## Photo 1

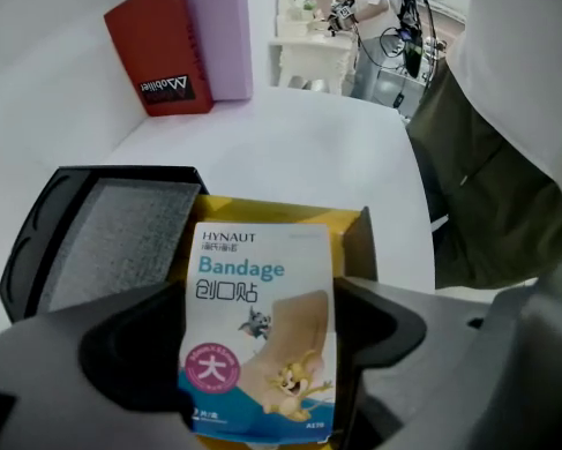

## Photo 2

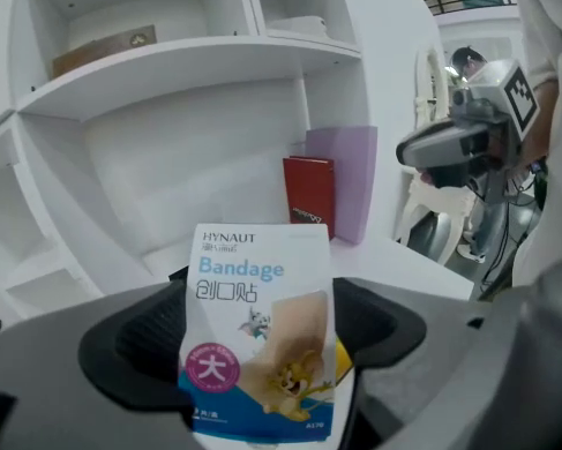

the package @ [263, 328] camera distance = 0.08 m
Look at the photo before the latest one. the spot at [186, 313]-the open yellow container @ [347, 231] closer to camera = the spot at [186, 313]
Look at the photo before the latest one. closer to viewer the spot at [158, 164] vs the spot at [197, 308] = the spot at [197, 308]
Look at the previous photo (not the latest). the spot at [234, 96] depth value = 0.28 m
